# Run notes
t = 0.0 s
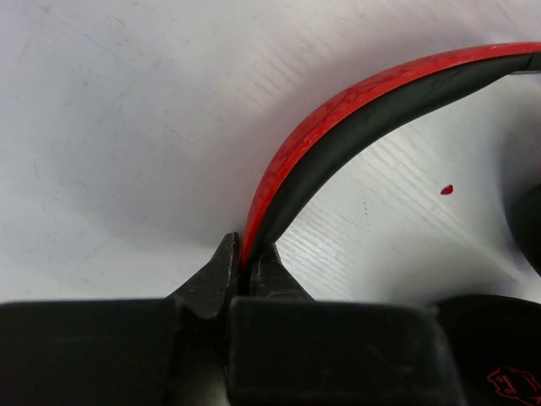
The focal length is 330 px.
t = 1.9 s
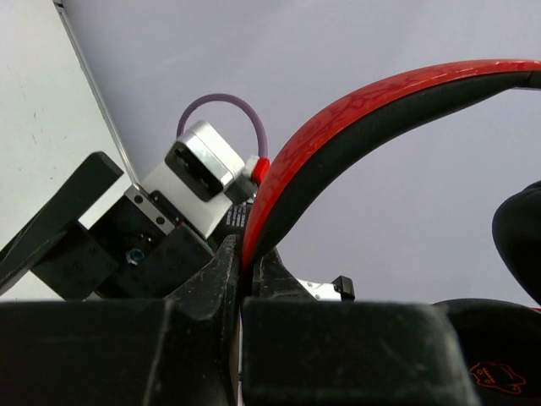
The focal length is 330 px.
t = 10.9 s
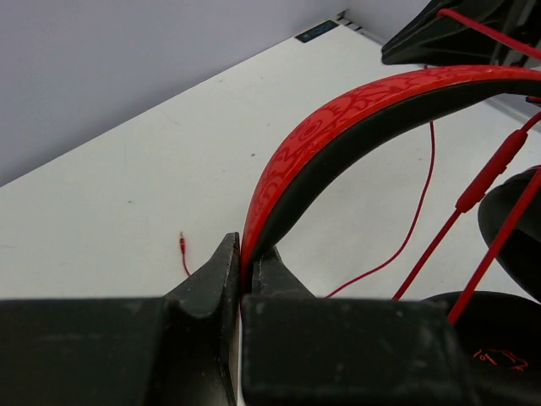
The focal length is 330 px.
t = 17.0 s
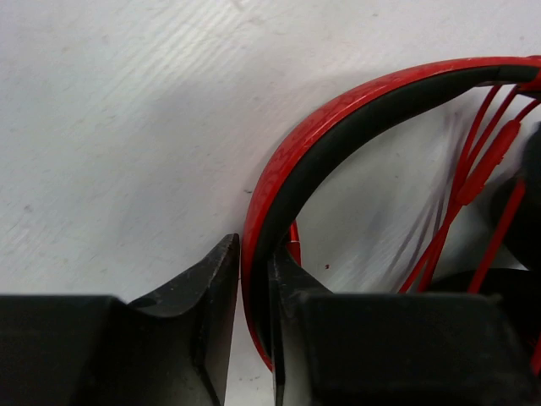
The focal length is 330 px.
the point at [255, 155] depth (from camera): 14.3 cm
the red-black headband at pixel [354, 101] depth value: 11.5 cm
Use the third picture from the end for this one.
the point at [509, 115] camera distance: 61.2 cm
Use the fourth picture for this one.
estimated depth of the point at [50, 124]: 12.4 cm
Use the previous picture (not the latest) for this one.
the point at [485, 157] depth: 51.9 cm
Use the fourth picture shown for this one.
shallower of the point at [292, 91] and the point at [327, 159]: The point at [327, 159]
